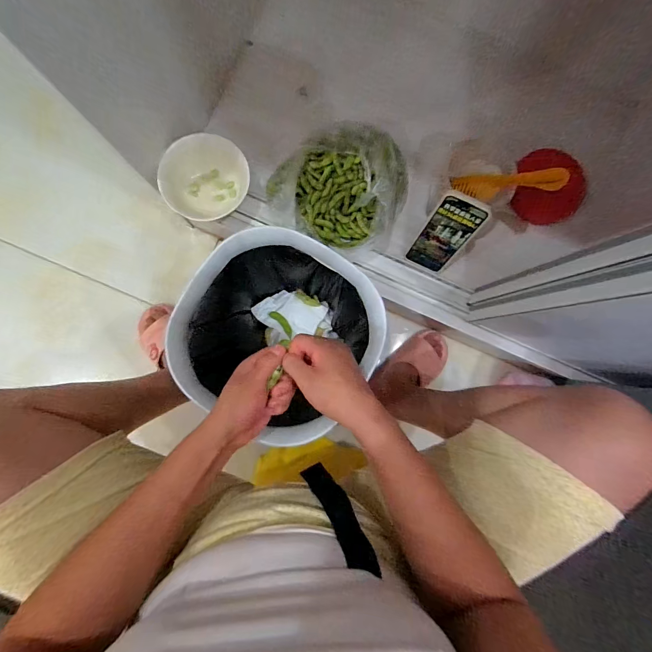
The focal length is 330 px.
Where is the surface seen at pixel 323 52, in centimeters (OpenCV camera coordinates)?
(-0.4, -53.4, 63.6)

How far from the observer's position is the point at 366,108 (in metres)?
0.70

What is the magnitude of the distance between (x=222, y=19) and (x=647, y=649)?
1.04 metres

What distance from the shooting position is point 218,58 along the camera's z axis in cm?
57.6

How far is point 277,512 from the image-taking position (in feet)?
1.14

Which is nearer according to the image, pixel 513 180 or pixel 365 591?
pixel 365 591

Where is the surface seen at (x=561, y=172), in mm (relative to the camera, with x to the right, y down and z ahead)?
(336, -220, 464)

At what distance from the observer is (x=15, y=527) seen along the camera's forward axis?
0.946 feet

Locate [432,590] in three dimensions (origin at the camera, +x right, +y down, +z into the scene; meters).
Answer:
(0.098, 0.243, 0.299)

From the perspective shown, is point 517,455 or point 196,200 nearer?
point 517,455

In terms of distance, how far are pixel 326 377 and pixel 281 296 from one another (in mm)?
329

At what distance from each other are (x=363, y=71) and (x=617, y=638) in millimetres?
970

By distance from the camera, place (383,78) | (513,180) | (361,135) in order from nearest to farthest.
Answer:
(513,180)
(361,135)
(383,78)

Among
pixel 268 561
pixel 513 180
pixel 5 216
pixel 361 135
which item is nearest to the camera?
pixel 268 561

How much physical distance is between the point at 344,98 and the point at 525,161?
0.39 m

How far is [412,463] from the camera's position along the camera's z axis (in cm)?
33.0

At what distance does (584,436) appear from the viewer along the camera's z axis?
13.20 inches

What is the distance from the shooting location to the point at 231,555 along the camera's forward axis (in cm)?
30.1

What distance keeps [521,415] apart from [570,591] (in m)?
0.27

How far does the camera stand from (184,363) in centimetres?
44.5

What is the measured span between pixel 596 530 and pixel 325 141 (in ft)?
2.14

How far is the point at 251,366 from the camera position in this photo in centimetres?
36.3

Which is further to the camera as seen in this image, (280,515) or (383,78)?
(383,78)
